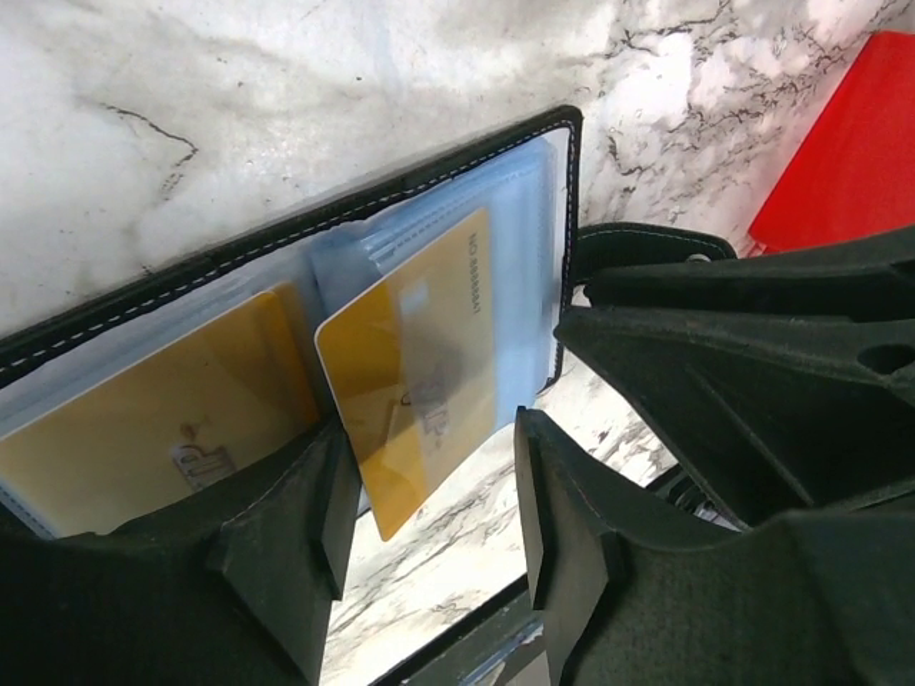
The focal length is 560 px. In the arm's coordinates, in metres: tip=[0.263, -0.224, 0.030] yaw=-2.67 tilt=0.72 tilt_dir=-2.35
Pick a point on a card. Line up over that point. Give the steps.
Card: at (220, 399)
Going straight down, the gripper lands at: (427, 412)
Error right in the picture ~ -0.047 m
Error up in the picture ~ 0.029 m
Picture right, in the arm's axes = (cos(yaw), sin(yaw)) = (cos(-2.67), sin(-2.67)) = (-0.891, -0.454)
Picture up, in the arm's axes = (-sin(yaw), cos(yaw)) = (0.454, -0.891)
Move = error right * picture right + error up * picture up = -0.047 * (-0.891, -0.454) + 0.029 * (0.454, -0.891) = (0.055, -0.005) m
Target = tip + move = (0.263, -0.224) + (0.055, -0.005) = (0.318, -0.229) m
Length of the move = sqrt(0.055**2 + (-0.005)**2) = 0.055 m
Lined up to begin with (within 0.02 m)? 0.055 >= 0.02, so no
